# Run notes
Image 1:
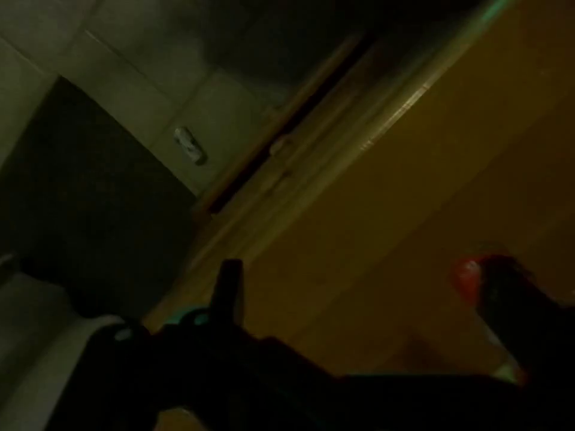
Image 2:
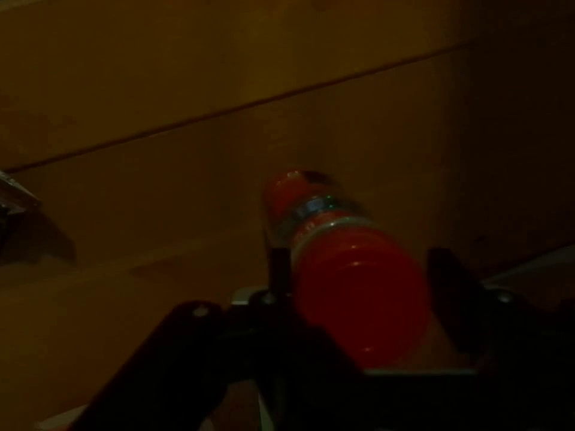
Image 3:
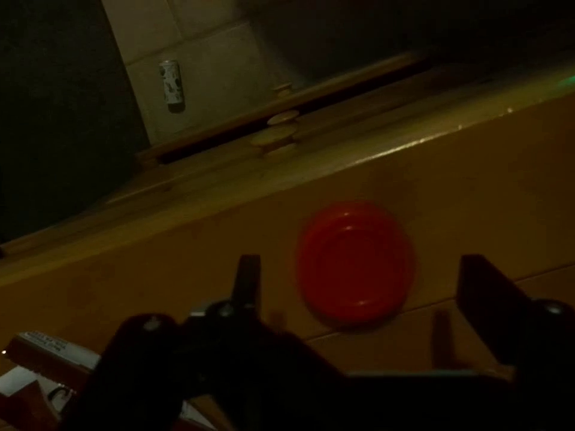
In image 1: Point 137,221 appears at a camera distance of 1234 mm.
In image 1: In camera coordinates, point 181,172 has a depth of 1222 mm.
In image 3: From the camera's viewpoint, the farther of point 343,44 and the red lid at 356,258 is point 343,44.
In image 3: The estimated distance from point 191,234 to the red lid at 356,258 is 78 mm.
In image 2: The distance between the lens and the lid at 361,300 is 152 mm.
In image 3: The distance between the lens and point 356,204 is 201 mm.
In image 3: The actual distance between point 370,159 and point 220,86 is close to 878 mm.
